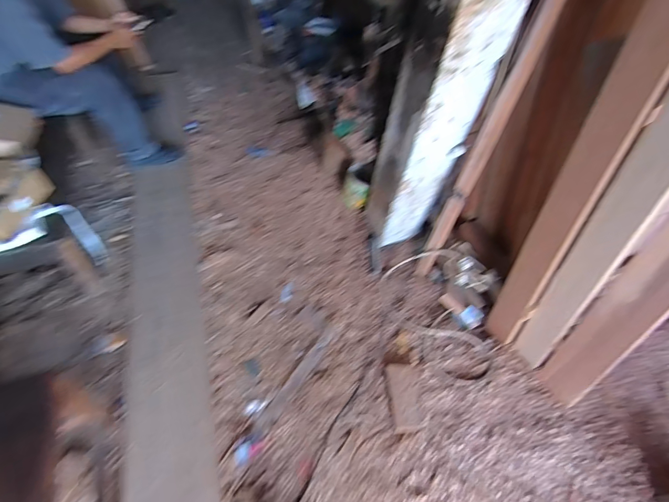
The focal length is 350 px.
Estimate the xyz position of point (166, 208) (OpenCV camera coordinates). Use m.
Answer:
(-0.843, -0.212, 1.768)

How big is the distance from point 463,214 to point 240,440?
1.381 metres

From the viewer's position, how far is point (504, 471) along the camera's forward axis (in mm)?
1183

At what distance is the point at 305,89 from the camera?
5.969ft

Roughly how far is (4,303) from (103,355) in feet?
1.765

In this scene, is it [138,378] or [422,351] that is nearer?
[138,378]

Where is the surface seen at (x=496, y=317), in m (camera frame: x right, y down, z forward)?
(0.662, 0.271, 1.438)

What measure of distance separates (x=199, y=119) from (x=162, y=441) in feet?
6.345

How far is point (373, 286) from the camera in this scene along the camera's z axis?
1.613 m

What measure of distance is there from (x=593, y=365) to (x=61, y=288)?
2049 millimetres

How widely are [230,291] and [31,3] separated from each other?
133.2cm

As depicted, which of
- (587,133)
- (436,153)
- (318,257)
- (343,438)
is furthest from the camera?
(318,257)

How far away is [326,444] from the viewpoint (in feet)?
4.047

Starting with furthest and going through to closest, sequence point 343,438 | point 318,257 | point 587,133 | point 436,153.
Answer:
point 318,257
point 436,153
point 343,438
point 587,133

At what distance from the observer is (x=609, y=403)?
53.19 inches

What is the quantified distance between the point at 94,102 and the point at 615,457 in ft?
8.301

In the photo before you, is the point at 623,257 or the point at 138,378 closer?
the point at 623,257

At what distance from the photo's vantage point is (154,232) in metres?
1.646

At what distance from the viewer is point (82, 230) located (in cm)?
137.7

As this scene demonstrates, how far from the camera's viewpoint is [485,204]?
65.27 inches

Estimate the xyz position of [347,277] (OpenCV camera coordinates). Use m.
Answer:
(0.062, 0.123, 1.626)

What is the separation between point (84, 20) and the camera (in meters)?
1.572

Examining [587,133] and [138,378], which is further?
[138,378]
